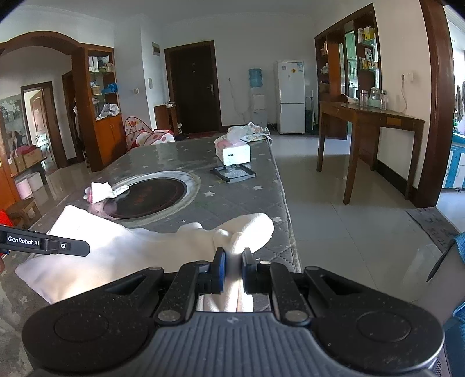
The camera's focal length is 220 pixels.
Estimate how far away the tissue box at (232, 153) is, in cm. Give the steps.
Physical size ≈ 5.4 cm
Opposite edges: (232, 146), (234, 164)
Apparent size = √((234 - 232)² + (164 - 146)²) = 18 px
Distance = focal length × physical size / apparent size = 220 × 5.4 / 18 = 66.0 cm
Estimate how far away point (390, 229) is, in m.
1.286
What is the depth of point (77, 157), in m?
3.642
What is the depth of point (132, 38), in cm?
271.9
